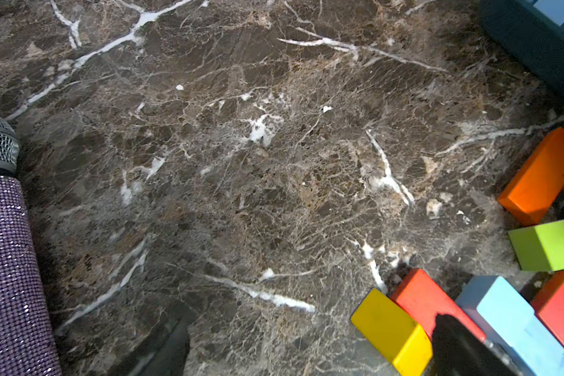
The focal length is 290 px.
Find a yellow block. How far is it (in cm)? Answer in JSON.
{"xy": [394, 333], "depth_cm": 18.8}
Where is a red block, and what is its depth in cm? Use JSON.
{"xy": [420, 297], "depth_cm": 20.3}
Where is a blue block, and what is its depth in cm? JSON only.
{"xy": [491, 303], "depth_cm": 19.1}
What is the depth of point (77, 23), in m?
0.280
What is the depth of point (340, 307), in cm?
21.2
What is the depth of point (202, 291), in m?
0.211
